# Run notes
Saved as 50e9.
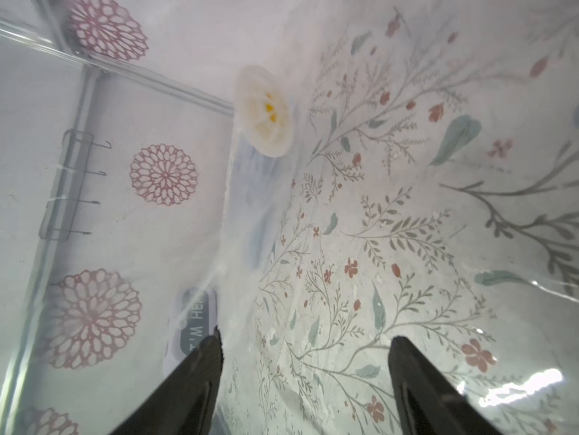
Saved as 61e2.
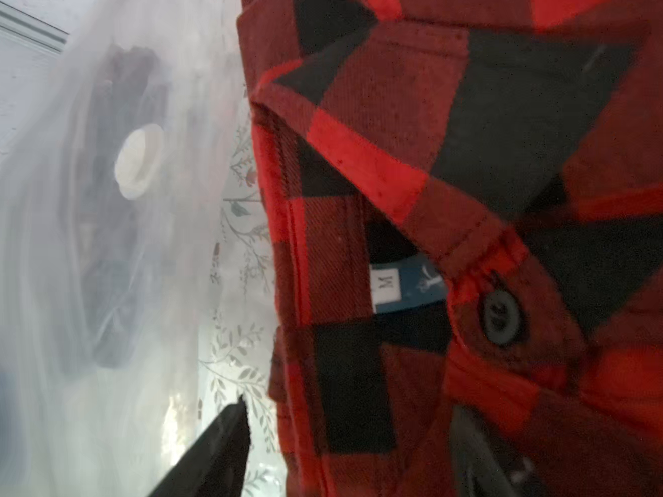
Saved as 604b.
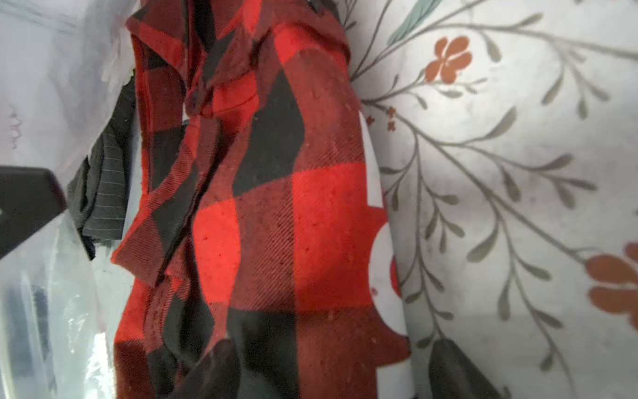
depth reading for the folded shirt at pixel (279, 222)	3.9 inches
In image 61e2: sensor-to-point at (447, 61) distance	3.6 inches
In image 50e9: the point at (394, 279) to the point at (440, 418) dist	4.6 inches
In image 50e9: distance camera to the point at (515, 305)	4.3 inches
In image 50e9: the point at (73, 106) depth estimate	25.2 inches
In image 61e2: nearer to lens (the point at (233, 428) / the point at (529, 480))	the point at (529, 480)
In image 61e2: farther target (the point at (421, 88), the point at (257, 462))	the point at (257, 462)
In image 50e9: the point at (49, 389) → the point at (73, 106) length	24.4 inches
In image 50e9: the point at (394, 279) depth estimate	6.8 inches
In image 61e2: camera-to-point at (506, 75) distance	3.3 inches
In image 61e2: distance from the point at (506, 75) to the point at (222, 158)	7.4 inches
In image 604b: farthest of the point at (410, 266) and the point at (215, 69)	the point at (215, 69)
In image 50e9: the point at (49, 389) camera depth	23.0 inches
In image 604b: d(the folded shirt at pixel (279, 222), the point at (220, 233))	1.4 inches
